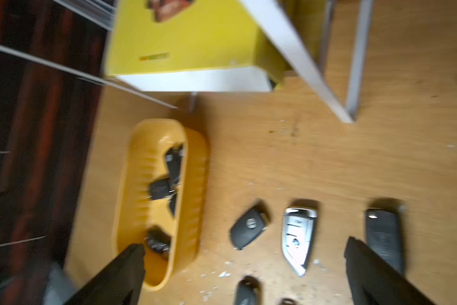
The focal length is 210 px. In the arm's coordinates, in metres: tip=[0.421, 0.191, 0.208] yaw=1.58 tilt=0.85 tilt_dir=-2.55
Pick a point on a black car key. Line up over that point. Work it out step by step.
Black car key: at (250, 225)
Going straight down, the gripper lands at: (328, 208)
Gap right in the picture ≈ -0.103 m
Gap up in the picture ≈ -0.027 m
Picture right, in the arm's axes = (cos(yaw), sin(yaw)) = (cos(1.58), sin(1.58)) = (-0.009, 1.000)
Picture up, in the arm's axes = (-sin(yaw), cos(yaw)) = (-1.000, -0.009)
Move = gap right * picture right + gap up * picture up = -0.103 * (-0.009, 1.000) + (-0.027) * (-1.000, -0.009) = (0.028, -0.103) m
New position = tip + move = (0.421, 0.191) + (0.028, -0.103) = (0.449, 0.088) m
Distance to move = sqrt(0.028^2 + (-0.103)^2) = 0.107 m
Lined up before moving (within 0.02 m)? 0.107 >= 0.02, so no
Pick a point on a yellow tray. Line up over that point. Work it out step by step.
Yellow tray: at (158, 134)
Going straight down, the gripper lands at: (328, 208)
Gap right in the picture ≈ -0.311 m
Gap up in the picture ≈ 0.115 m
Picture right, in the arm's axes = (cos(yaw), sin(yaw)) = (cos(1.58), sin(1.58)) = (-0.009, 1.000)
Picture up, in the arm's axes = (-sin(yaw), cos(yaw)) = (-1.000, -0.009)
Move = gap right * picture right + gap up * picture up = -0.311 * (-0.009, 1.000) + 0.115 * (-1.000, -0.009) = (-0.112, -0.312) m
New position = tip + move = (0.421, 0.191) + (-0.112, -0.312) = (0.309, -0.121) m
Distance to move = sqrt((-0.112)^2 + (-0.312)^2) = 0.331 m
Lined up before moving (within 0.02 m)? 0.331 >= 0.02, so no
